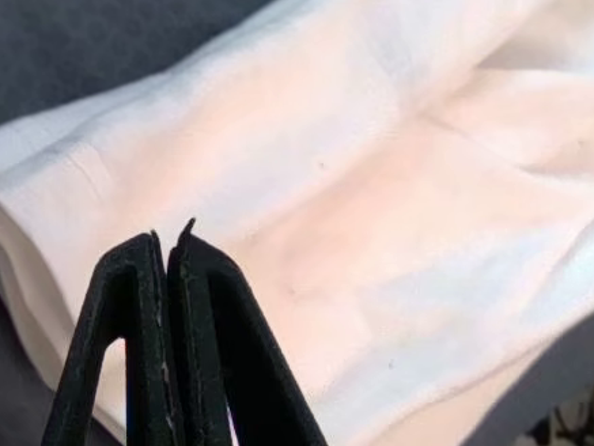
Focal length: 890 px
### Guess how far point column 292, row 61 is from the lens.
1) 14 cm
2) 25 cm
2

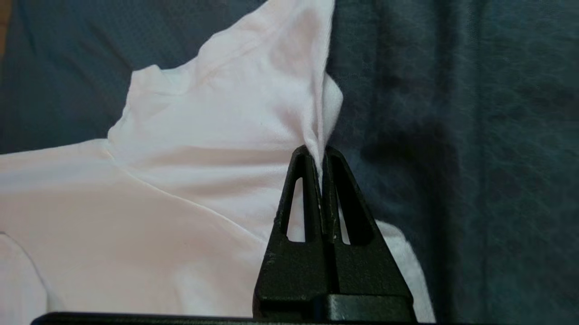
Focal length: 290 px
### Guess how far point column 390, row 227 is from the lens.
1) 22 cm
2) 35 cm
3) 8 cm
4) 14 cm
4

